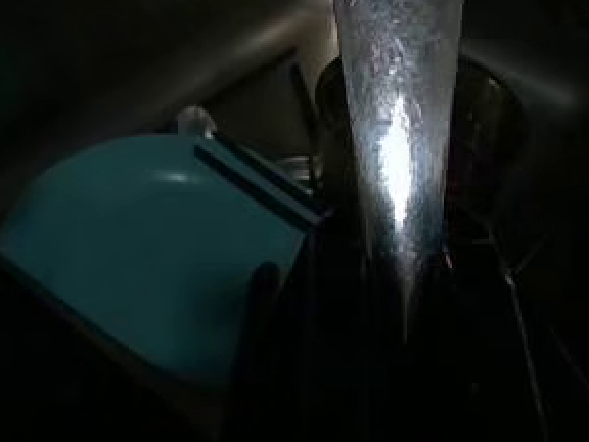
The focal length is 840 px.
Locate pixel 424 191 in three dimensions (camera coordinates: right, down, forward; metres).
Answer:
(0.016, -0.004, 0.101)

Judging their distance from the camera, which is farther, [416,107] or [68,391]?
[68,391]

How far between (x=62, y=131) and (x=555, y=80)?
374 mm

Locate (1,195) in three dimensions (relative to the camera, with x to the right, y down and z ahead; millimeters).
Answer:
(-182, -16, 521)

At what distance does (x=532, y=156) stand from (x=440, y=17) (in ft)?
1.698

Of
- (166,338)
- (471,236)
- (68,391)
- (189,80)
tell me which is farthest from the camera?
(189,80)

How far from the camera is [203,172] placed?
0.561 m

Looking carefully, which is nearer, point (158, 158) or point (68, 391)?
point (68, 391)

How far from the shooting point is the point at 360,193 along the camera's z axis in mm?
101

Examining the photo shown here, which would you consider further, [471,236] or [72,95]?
[72,95]

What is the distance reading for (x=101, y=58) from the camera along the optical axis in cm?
55.2

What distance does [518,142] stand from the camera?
555 millimetres

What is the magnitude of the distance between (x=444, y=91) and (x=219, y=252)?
1.397ft

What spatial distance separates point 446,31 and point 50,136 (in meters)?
0.482

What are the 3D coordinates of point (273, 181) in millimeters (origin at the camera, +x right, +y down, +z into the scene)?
(-14, -28, 562)

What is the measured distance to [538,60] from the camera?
0.644 m

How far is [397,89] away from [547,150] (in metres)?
0.529

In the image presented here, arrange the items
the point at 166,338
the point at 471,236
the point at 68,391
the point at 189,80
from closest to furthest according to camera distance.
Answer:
the point at 471,236
the point at 68,391
the point at 166,338
the point at 189,80

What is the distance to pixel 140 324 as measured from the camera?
48.0 centimetres

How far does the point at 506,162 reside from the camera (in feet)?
1.825

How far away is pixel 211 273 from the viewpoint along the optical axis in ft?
1.678

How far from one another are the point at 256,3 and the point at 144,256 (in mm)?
247

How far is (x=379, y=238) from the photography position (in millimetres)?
99
